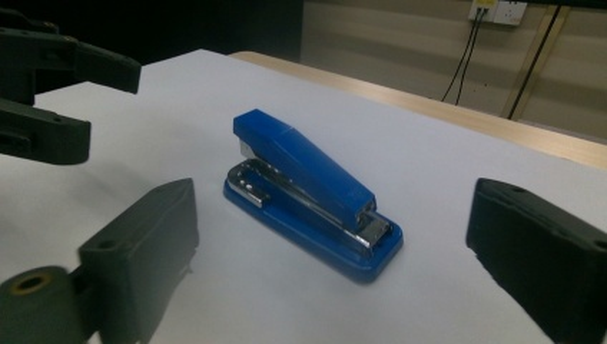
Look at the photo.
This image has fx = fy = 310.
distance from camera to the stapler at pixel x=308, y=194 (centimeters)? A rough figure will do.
20cm
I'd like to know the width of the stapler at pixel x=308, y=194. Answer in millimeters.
59mm
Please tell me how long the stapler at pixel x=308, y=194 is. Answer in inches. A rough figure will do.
5in
